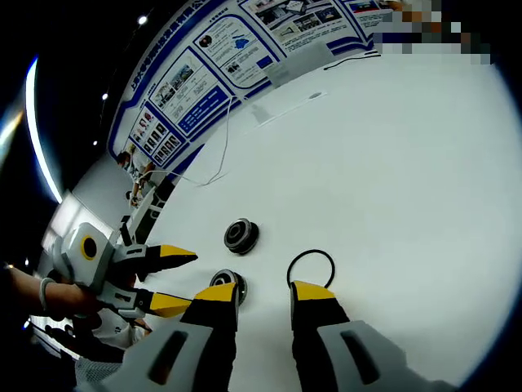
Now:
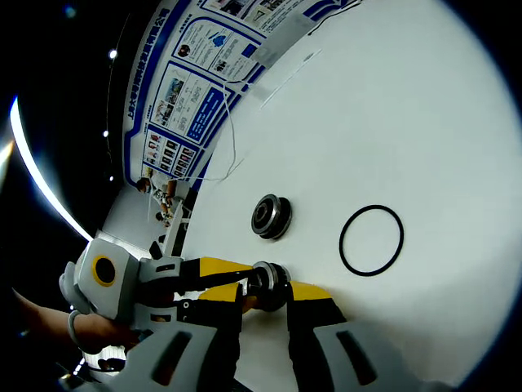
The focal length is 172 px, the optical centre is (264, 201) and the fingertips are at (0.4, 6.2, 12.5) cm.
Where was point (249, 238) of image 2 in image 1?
[220, 248]
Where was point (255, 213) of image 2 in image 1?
[229, 230]
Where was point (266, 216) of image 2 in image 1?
[238, 236]
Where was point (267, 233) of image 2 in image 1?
[235, 248]
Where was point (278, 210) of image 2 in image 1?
[248, 233]
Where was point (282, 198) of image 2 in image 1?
[253, 224]
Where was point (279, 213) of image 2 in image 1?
[248, 236]
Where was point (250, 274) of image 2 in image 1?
[218, 278]
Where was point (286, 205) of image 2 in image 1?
[255, 230]
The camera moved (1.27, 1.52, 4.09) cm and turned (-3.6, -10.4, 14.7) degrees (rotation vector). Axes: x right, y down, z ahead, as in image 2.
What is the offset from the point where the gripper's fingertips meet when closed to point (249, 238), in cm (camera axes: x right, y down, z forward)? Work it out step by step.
Match in image 1: (220, 248)
Lens distortion: too large to triangulate
Estimated depth ≈ 20.7 cm
Right of the camera = (x - centre x) · depth / focal length = (249 - 264) · 20.7 / 172 = -1.8 cm
Down from the camera = (y - centre y) · depth / focal length = (238 - 201) · 20.7 / 172 = 4.5 cm
From the fingertips = (right, down, depth) - fingertips = (-1.8, 4.5, 20.7) - (0.4, 6.2, 12.5) = (-2.2, -1.7, 8.2) cm
Is that point where the fingertips would close? no
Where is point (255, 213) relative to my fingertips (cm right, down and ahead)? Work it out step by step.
Match in image 1: (229, 230)
Lens distortion: small
With the camera's turn undone = (229, 230) rotated by (3.6, 10.4, -14.7) degrees = (267, 222)
Parallax in x = 267 - 255 = 12 px
Pixels from centre = 267 - 264 = 3 px
Depth = (focal length · move right - pixels from centre · move ahead) / parallax = (172 · 1.27 - 3 · 4.09) / 12 = (218.44 - 12.27) / 12 = 206.17 / 12 = 17.2 cm
Right of the camera = (x - centre x) · depth / focal length = (255 - 264) · 17.2 / 172 = -0.9 cm
Down from the camera = (y - centre y) · depth / focal length = (213 - 201) · 17.2 / 172 = 1.2 cm
From the fingertips = (right, down, depth) - fingertips = (-0.9, 1.2, 17.2) - (0.4, 6.2, 12.5) = (-1.3, -5.0, 4.7) cm
Is that point where the fingertips would close? no
